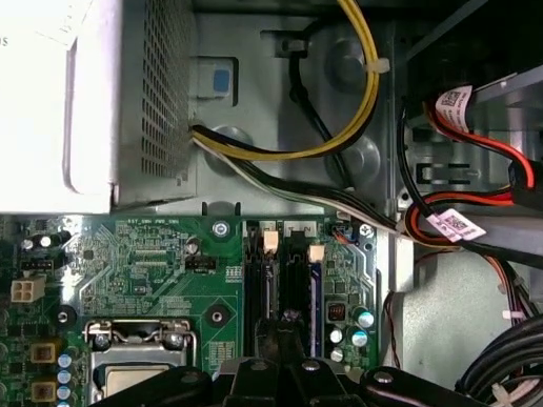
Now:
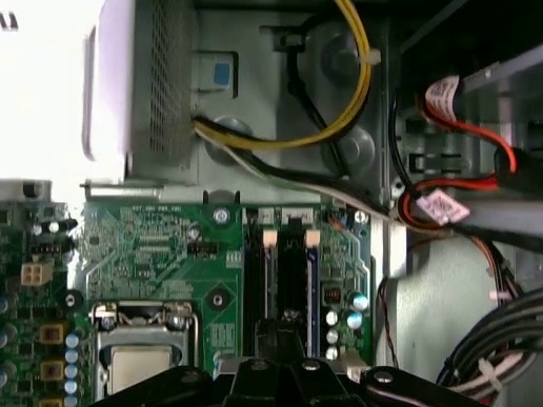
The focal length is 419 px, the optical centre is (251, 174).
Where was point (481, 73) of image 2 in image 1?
[496, 83]
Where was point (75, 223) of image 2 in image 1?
[68, 236]
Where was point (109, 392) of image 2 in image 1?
out of view
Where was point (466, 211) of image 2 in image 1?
[481, 232]
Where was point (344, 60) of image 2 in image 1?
[349, 66]
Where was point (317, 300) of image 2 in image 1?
[321, 317]
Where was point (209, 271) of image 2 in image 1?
[208, 287]
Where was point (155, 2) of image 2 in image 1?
[147, 10]
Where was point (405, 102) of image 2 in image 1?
[413, 111]
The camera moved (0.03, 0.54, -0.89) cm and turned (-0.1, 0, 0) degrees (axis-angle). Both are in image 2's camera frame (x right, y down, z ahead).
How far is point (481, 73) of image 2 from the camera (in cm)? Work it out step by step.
Same point in image 1: (496, 83)
Lens distortion: small
Without the rotation = (496, 83) rotated by (0.1, 0, 0) degrees = (496, 82)
Disparity in x = 496 - 481 = 15 px
Pixels from centre = 496 - 251 = 245 px
Depth = (focal length * move right - pixels from centre * move ahead) / disparity = (419 * 0.03 - 245 * (-0.89)) / 15 = (12.57 - (-218.05)) / 15 = 230.62 / 15 = 15.4 cm
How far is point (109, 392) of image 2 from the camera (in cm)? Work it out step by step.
Same point in image 1: out of view, so can't triangulate
Depth by eye ≈ 20.8 cm
